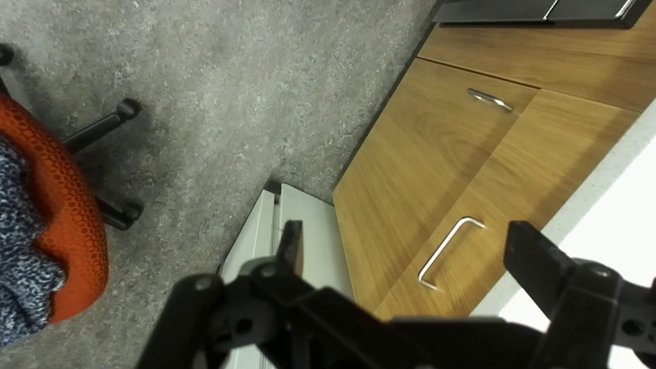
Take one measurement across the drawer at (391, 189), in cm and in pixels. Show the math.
True size ≈ 44.1 cm
Edge pixels: (345, 253), (477, 74)
Size in pixels = sqrt((477 - 345)^2 + (253 - 74)^2) = 222 px
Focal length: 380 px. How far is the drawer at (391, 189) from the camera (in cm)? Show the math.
Distance from the camera = focal length * true size / size in pixels = 380 * 44.1 / 222 = 75.5 cm
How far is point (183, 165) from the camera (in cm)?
121.1
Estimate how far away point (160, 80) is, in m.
1.105
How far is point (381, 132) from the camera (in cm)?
98.1
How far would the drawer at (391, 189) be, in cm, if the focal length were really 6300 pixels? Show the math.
Distance from the camera = focal length * true size / size in pixels = 6300 * 44.1 / 222 = 1251.5 cm
